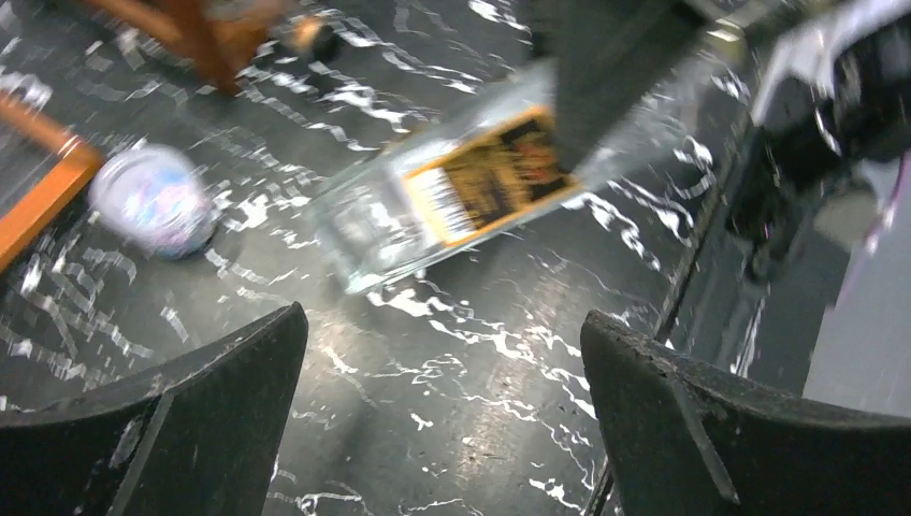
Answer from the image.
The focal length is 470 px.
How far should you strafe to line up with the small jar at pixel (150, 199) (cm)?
My estimate is 18.6 centimeters left.
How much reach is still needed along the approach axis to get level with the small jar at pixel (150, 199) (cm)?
13.6 centimeters more.
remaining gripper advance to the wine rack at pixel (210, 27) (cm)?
Estimated 24.0 centimeters.
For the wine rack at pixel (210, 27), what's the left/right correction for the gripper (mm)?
159 millimeters left to line up with the wine rack at pixel (210, 27).
